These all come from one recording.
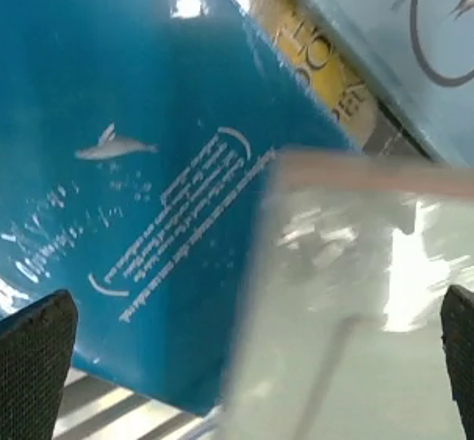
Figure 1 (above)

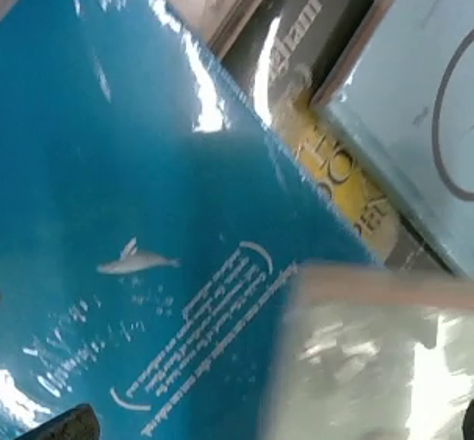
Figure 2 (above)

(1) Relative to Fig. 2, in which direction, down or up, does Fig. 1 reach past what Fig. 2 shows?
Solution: Down
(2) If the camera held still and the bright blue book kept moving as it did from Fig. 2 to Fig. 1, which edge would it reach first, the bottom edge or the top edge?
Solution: The top edge
